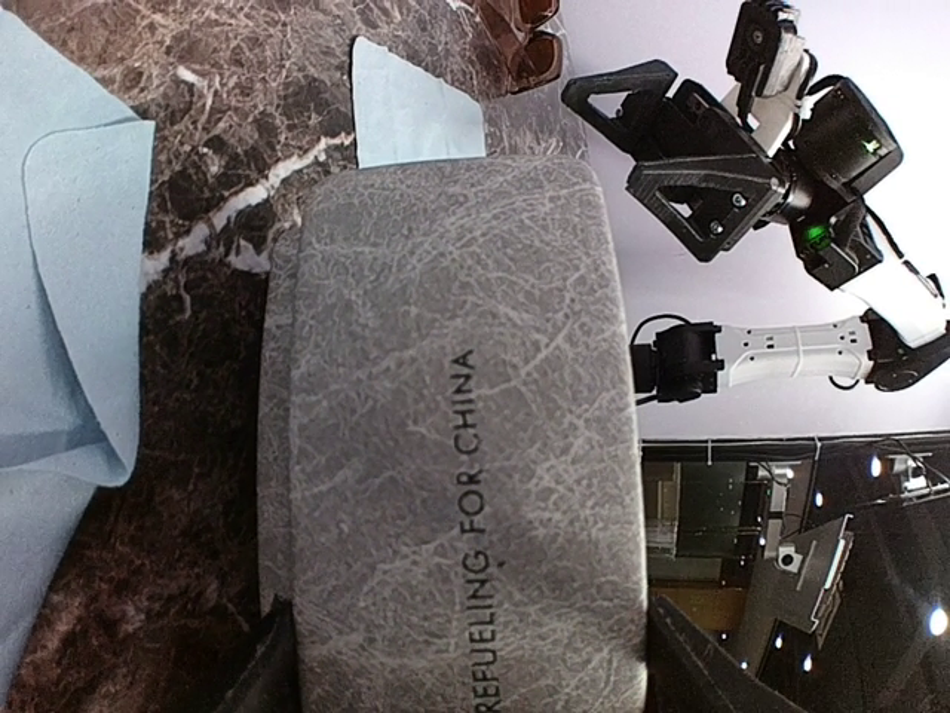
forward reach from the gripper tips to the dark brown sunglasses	362 millimetres
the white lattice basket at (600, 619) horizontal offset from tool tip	can't see any white lattice basket
